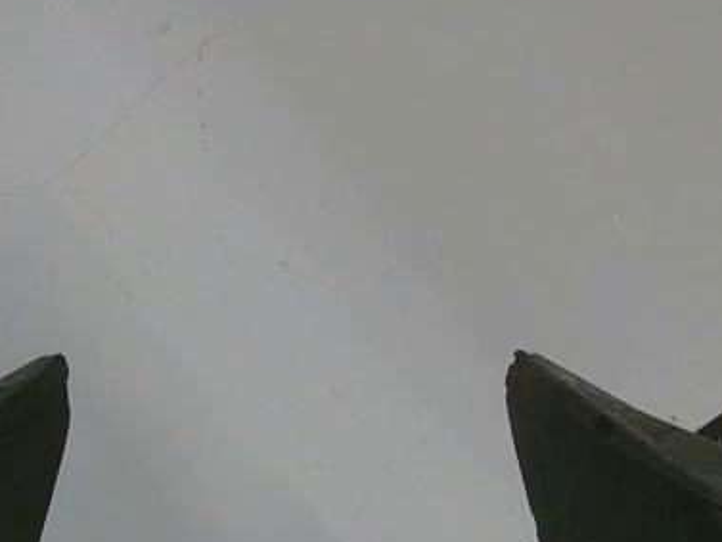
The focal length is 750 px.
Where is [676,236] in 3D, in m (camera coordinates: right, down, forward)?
(0.159, -0.017, 0.392)

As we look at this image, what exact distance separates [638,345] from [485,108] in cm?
14.3

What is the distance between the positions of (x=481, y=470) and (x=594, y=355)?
82mm

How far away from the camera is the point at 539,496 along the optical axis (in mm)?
133

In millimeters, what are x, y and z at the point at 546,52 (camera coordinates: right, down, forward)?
(93, -110, 386)

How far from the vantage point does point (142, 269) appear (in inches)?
14.71

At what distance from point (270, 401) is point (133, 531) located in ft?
0.325

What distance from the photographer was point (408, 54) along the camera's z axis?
0.381m

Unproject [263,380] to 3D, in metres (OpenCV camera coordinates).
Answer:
(-0.050, 0.056, 0.379)

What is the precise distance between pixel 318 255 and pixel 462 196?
78mm

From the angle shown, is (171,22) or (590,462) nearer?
(590,462)

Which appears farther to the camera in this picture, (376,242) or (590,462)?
(376,242)

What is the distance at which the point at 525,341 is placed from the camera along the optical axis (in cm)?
38.8

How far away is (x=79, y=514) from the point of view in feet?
1.226

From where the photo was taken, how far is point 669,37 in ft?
1.278

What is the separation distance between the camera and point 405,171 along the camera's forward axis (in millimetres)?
382

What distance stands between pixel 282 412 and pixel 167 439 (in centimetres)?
6.1

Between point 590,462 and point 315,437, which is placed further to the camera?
point 315,437

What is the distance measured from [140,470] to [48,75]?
8.16 inches

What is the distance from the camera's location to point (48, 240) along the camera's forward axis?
0.370m

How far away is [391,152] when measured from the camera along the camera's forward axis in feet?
1.251
